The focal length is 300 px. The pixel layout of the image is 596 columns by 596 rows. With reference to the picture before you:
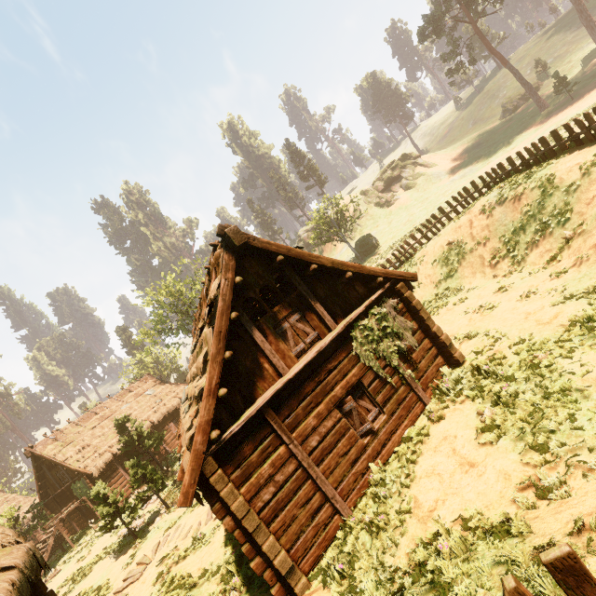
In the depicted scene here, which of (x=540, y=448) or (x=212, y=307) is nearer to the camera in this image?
(x=540, y=448)

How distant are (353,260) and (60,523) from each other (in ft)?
141

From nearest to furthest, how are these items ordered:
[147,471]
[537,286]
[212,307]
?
[212,307]
[537,286]
[147,471]

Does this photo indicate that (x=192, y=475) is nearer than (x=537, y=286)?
Yes

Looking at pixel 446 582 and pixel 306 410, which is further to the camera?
pixel 306 410

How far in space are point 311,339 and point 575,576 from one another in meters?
6.94

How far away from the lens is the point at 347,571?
599cm

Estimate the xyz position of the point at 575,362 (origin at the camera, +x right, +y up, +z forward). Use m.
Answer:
(6.38, -1.49, 6.87)

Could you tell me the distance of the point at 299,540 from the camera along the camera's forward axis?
6.98m

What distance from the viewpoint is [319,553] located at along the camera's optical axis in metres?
7.04

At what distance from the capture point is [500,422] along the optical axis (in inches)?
266

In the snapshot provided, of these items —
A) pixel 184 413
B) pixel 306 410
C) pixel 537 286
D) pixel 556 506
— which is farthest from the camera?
pixel 184 413

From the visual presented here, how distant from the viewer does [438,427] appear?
319 inches

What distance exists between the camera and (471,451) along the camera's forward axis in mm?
6715

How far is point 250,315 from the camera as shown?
54.0 feet

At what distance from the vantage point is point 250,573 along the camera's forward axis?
8.16 m

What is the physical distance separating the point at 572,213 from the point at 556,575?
1382cm

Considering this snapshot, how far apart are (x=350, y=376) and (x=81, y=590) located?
686 inches

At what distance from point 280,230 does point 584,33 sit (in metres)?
61.8

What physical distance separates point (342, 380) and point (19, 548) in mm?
7244

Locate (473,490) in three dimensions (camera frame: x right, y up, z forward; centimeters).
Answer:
(347, -380, 589)

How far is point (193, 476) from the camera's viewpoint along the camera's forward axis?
638cm

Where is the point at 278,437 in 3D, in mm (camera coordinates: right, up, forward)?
(-477, -3480, 7449)
